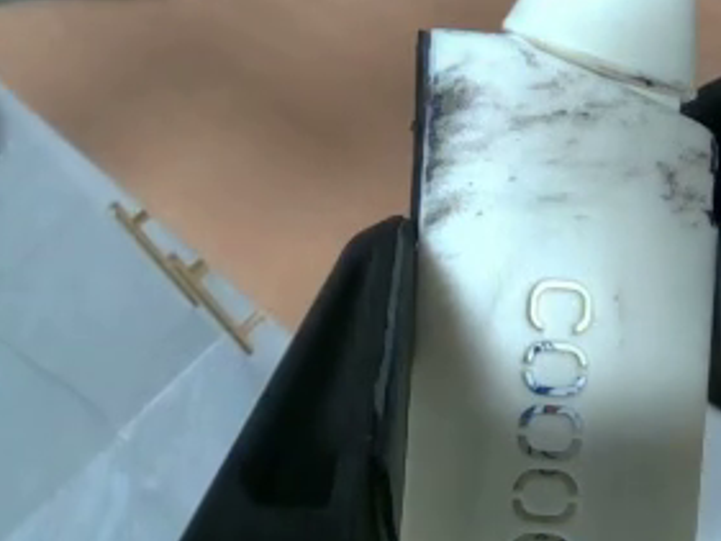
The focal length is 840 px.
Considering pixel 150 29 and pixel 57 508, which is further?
pixel 57 508

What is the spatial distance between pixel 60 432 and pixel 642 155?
148.3 centimetres

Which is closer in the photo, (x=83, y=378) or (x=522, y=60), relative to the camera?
(x=522, y=60)

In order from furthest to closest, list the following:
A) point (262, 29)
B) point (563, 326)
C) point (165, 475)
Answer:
point (165, 475), point (262, 29), point (563, 326)

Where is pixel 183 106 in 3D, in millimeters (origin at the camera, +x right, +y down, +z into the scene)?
(-134, -128, 681)

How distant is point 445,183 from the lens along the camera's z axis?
0.132 metres

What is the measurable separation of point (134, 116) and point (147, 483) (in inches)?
34.66

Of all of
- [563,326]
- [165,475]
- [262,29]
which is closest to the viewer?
[563,326]

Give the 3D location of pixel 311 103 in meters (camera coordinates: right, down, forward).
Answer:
(-0.034, -0.125, 0.641)

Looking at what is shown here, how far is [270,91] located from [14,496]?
1067mm

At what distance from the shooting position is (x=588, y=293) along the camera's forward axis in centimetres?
12.2

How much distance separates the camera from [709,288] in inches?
4.85

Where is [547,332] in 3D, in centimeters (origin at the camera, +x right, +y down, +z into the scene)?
(2.8, 0.9, 12.2)

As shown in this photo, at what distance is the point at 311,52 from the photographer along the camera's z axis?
677 mm

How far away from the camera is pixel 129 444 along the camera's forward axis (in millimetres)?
1466

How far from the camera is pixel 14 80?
0.765 meters

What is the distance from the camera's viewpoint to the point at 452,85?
134 millimetres

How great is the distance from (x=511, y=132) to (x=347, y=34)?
22.67 inches

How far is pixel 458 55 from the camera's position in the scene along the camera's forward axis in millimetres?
134

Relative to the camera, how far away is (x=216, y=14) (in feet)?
2.448

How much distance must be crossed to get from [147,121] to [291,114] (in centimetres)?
12.0

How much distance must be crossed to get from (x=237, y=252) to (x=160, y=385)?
941 millimetres

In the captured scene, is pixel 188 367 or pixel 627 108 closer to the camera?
pixel 627 108
